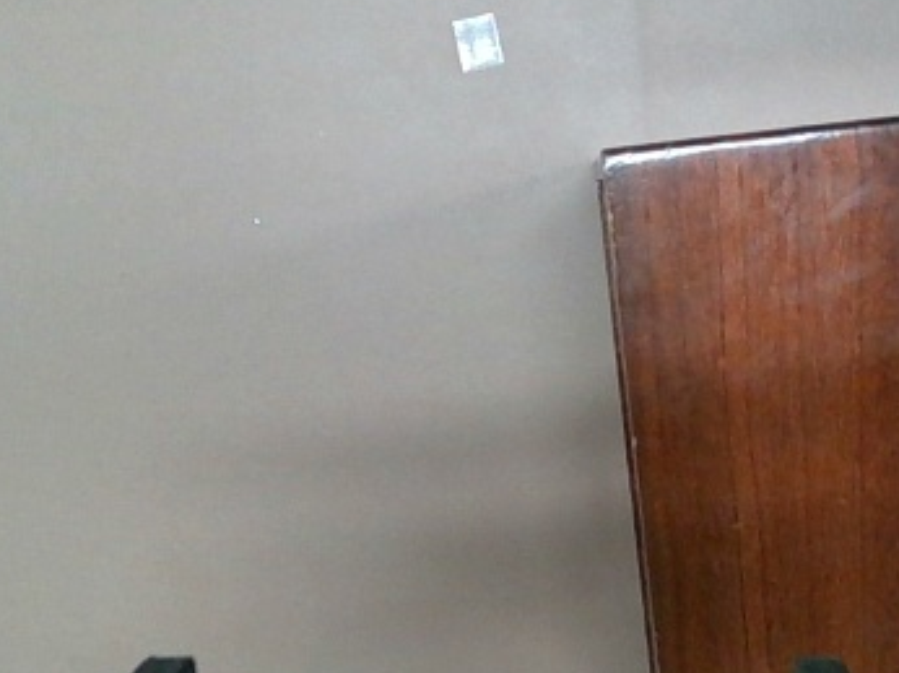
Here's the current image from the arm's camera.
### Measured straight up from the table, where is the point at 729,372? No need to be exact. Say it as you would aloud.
eight inches

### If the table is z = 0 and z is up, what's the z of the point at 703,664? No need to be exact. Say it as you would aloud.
eight inches

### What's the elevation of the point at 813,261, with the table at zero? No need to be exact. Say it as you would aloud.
eight inches

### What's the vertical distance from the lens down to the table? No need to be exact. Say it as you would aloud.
twenty-three inches

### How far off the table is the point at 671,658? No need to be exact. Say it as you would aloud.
eight inches

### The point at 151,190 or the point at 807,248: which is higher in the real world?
the point at 807,248

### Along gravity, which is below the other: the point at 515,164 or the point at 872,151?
the point at 515,164

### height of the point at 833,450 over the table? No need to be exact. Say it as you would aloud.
eight inches

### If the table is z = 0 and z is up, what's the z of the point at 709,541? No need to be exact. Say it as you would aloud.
eight inches

